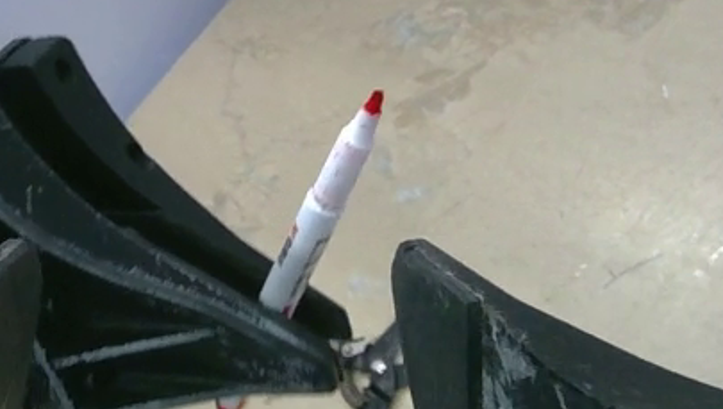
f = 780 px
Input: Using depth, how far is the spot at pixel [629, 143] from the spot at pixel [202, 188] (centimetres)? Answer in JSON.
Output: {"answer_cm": 31.9}
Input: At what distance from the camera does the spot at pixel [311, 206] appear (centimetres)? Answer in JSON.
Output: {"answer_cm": 19.0}
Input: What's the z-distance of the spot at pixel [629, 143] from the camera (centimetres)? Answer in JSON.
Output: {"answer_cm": 47.2}
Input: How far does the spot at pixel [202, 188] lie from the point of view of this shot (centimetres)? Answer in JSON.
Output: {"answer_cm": 62.4}
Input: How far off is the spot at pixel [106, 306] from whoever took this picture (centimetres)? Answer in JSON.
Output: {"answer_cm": 19.8}
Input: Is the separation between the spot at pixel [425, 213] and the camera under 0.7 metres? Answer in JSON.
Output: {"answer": true}
